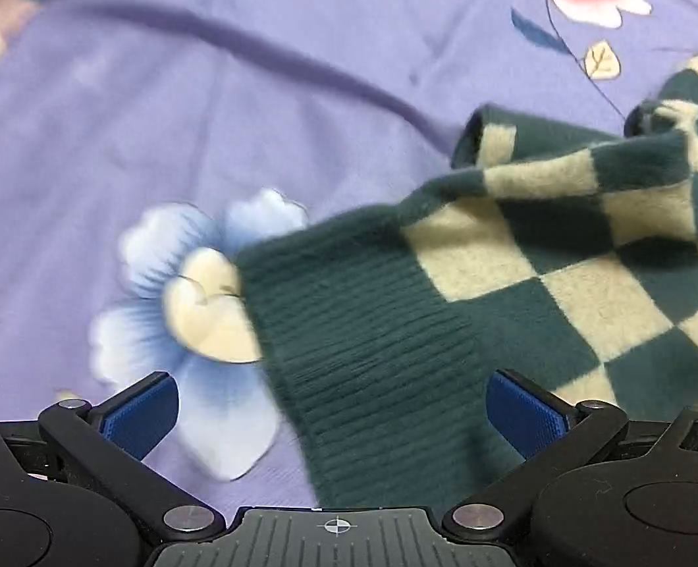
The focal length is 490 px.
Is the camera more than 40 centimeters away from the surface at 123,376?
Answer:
no
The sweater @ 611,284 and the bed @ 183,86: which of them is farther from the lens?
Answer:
the bed
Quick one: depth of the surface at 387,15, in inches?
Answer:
approx. 12 inches
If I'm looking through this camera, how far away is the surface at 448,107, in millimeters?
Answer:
approx. 259 millimeters
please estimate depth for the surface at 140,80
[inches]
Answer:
approx. 11 inches
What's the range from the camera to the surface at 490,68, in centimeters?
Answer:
approx. 28 centimeters
